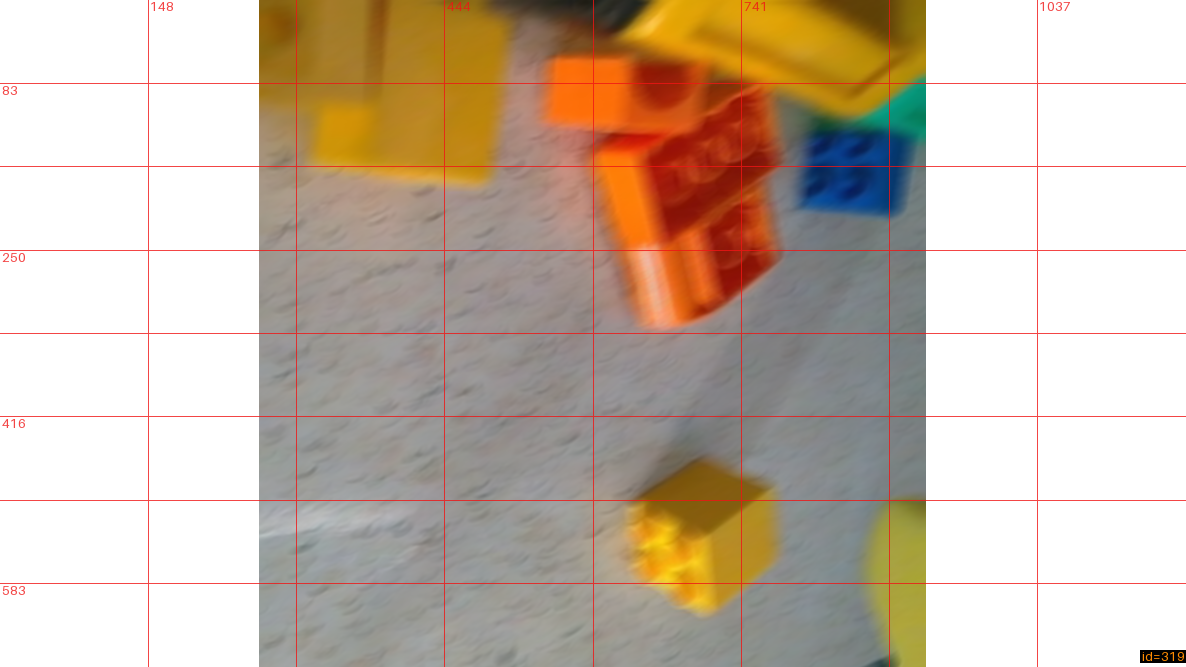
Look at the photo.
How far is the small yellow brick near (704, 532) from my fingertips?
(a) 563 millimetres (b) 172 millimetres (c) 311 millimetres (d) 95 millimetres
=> b
